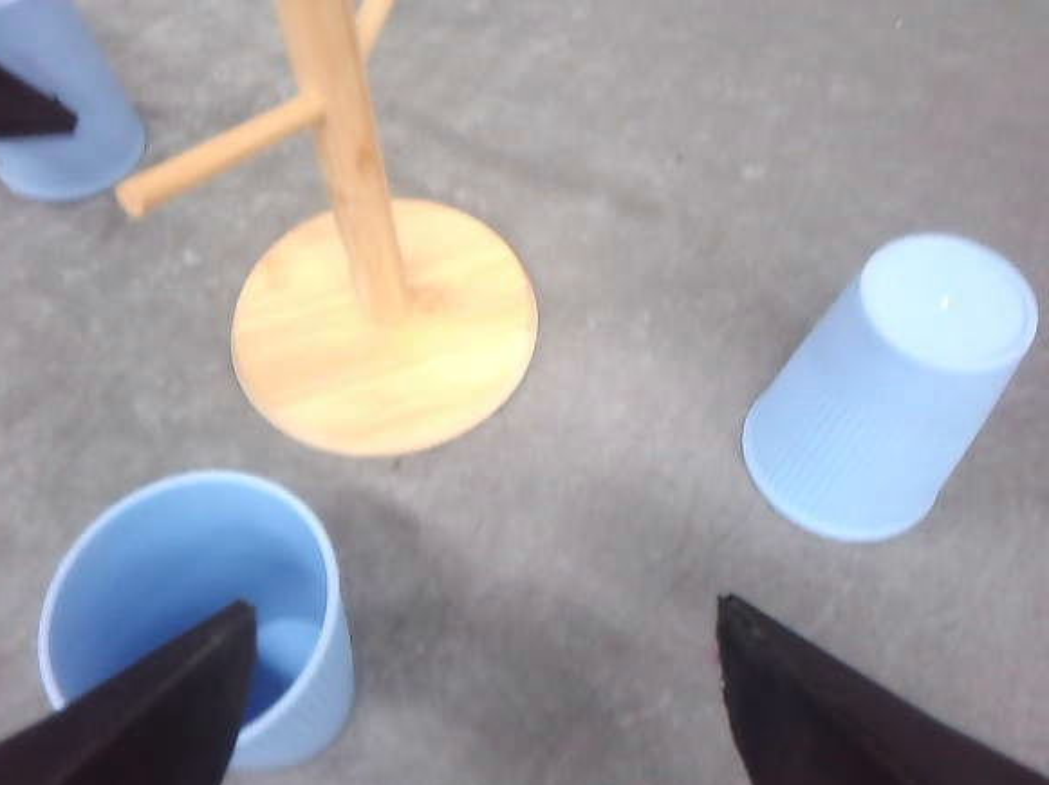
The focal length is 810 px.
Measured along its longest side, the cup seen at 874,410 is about 127 mm.
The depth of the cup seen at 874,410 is 286 mm.
